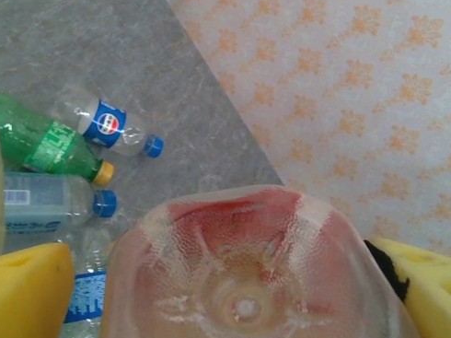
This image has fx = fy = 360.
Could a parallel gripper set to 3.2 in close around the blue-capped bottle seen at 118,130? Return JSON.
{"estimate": true}

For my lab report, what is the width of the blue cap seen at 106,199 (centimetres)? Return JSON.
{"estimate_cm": 2.7}

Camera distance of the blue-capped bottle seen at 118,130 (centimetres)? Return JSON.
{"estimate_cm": 46.6}

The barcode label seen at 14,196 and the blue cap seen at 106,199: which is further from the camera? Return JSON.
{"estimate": "blue cap"}

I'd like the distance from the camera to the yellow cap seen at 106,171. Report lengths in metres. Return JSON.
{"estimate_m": 0.437}

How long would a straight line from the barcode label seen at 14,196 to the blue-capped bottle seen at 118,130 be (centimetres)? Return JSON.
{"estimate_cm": 15.2}

